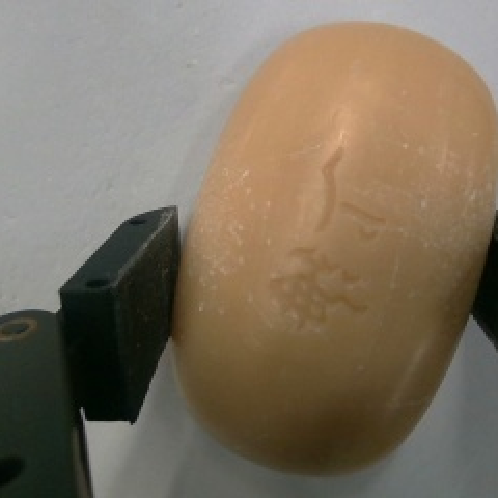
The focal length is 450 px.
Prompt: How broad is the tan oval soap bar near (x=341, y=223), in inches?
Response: ~2.1 inches

